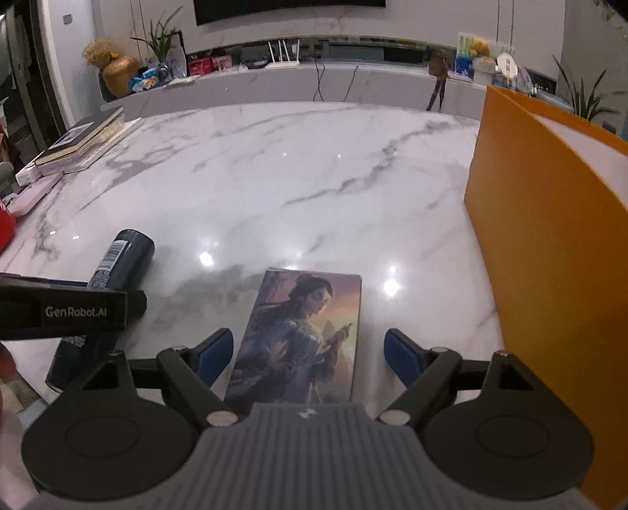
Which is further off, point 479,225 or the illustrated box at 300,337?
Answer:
point 479,225
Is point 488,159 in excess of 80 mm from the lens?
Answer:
yes
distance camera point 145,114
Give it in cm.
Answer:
173.3 cm
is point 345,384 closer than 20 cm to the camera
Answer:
yes
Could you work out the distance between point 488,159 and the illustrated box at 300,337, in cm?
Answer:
19.3 cm
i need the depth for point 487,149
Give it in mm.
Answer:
188 mm
